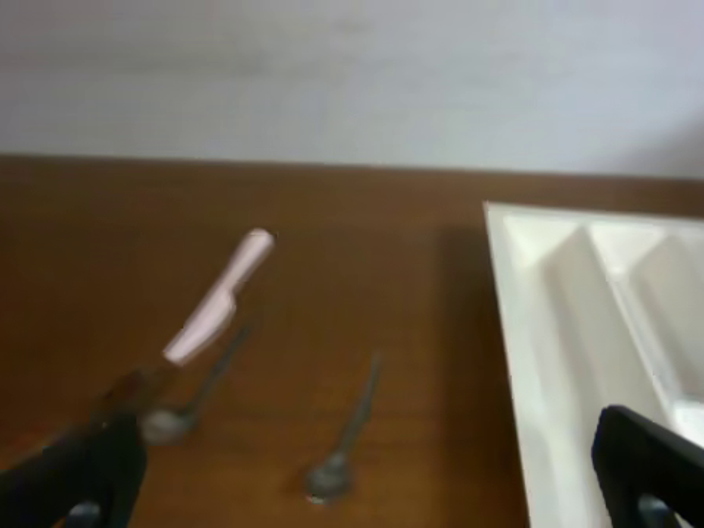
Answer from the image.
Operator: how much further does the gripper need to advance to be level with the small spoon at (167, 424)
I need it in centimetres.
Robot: 16 centimetres
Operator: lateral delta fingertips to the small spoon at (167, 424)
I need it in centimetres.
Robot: left by 14 centimetres
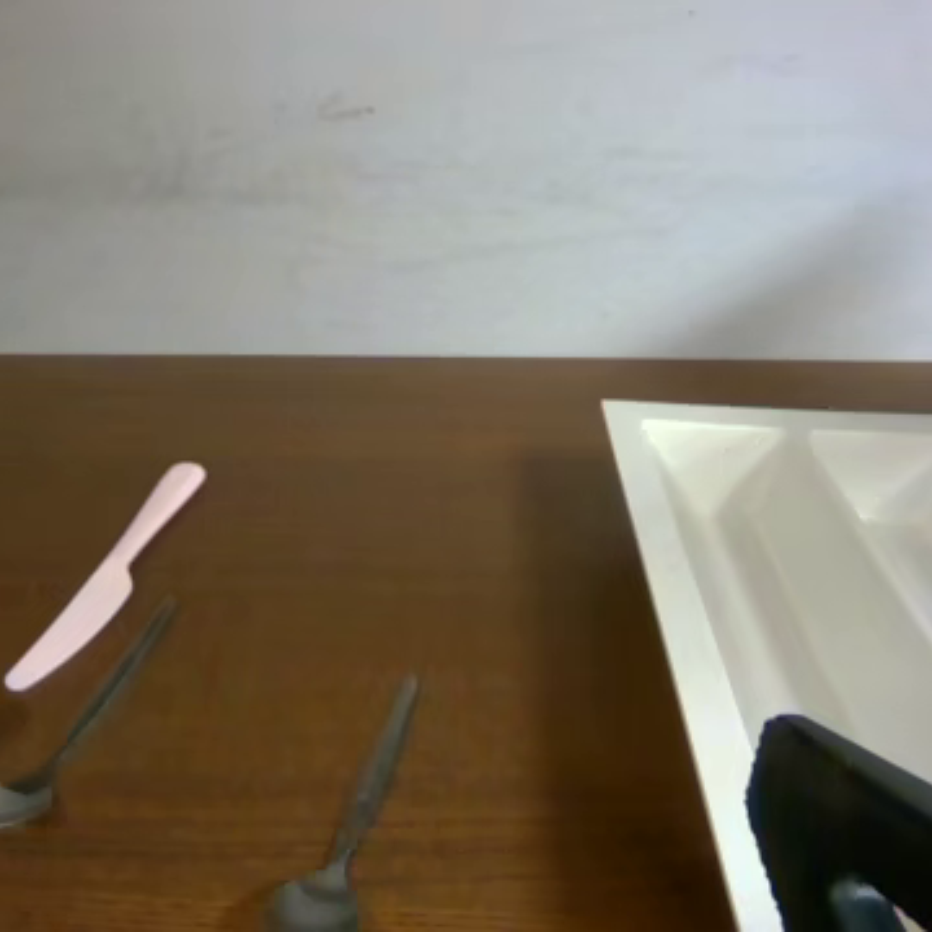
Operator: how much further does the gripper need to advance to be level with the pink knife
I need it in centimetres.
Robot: 25 centimetres
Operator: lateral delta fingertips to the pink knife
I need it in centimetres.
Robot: left by 11 centimetres
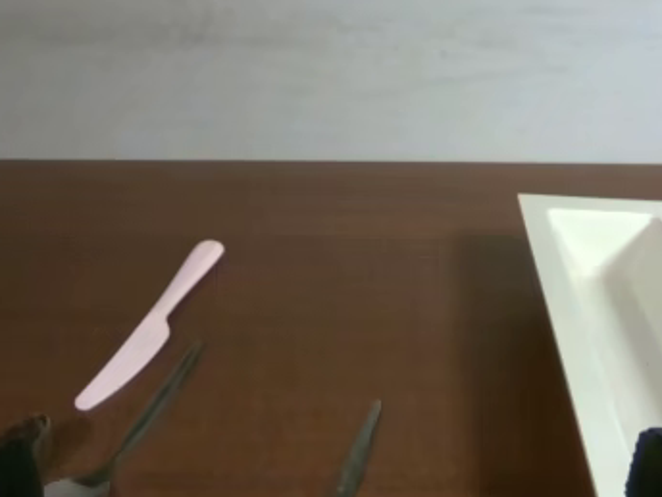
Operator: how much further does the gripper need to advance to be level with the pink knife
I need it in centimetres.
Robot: 25 centimetres
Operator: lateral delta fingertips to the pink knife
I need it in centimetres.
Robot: left by 12 centimetres
